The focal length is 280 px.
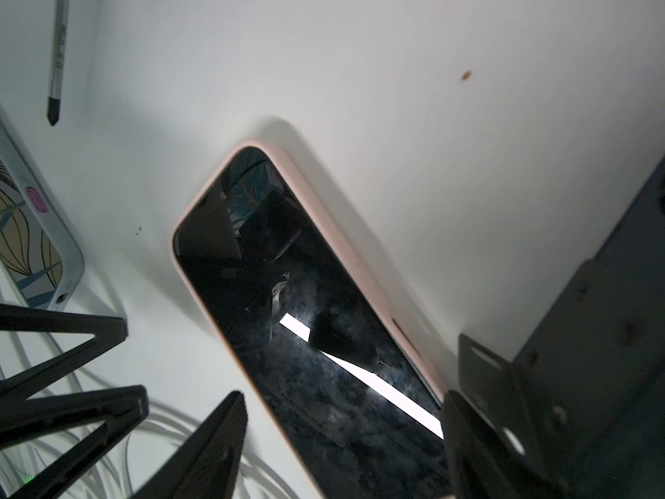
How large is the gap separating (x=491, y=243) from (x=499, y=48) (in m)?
0.056

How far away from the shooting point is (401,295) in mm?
108

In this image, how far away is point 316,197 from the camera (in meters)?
0.114

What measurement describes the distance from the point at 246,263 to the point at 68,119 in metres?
0.151

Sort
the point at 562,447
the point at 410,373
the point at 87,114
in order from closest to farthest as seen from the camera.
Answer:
the point at 562,447 → the point at 410,373 → the point at 87,114

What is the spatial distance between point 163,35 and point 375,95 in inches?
4.12

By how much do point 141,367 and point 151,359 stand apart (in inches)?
0.50

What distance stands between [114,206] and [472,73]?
0.632 feet

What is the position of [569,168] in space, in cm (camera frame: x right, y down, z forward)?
(7.1, -2.2, 8.0)

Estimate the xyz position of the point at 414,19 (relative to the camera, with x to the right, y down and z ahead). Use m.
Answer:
(0.027, -0.069, 0.089)

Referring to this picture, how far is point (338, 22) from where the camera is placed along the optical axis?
0.098m

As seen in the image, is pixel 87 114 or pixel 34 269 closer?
pixel 87 114

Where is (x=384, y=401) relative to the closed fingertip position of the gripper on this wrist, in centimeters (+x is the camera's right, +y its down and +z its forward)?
(1.7, 0.7, 1.5)

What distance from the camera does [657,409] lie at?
0.049 m

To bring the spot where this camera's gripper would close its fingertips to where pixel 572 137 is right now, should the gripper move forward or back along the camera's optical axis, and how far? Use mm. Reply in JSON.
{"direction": "back", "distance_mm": 17}

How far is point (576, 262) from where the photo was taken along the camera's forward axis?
0.275 feet

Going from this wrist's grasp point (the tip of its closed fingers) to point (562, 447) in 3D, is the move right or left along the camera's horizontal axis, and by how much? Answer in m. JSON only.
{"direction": "right", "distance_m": 0.047}

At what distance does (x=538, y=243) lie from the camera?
0.285 ft

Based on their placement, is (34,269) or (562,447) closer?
(562,447)

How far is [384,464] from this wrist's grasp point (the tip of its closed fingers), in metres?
0.042

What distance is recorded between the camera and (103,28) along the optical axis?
145mm

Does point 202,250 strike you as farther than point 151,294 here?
No

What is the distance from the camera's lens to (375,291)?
0.361ft

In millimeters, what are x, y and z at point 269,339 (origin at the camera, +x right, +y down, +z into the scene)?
(-28, 37, 127)

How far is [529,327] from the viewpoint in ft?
0.303

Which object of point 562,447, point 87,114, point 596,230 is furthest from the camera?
point 87,114
